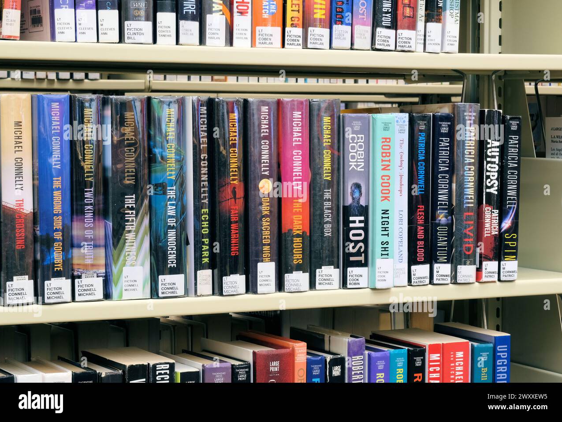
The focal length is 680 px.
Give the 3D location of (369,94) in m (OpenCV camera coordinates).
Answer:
(0.28, -0.38, 2.20)

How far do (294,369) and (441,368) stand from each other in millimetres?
296

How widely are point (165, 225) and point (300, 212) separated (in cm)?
23

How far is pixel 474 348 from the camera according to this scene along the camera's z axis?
4.29ft

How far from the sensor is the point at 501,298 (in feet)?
5.03

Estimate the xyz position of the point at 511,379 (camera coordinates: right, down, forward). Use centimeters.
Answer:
(51, 37, 150)

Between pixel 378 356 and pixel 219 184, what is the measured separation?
431mm

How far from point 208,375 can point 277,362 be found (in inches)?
4.8

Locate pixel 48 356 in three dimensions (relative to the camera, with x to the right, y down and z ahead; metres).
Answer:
(-0.43, 0.27, 1.27)

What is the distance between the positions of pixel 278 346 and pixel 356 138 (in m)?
0.39

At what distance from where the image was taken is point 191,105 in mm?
1088

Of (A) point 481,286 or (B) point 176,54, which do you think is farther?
(A) point 481,286

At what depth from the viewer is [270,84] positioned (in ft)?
6.38

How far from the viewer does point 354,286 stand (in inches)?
46.7

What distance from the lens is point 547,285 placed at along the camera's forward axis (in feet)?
4.27

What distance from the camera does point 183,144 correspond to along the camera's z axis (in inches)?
42.9

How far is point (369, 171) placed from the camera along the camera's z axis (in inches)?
46.8

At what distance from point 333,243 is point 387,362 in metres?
0.25

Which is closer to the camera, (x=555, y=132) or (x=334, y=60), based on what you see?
(x=334, y=60)

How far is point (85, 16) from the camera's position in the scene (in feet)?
3.45
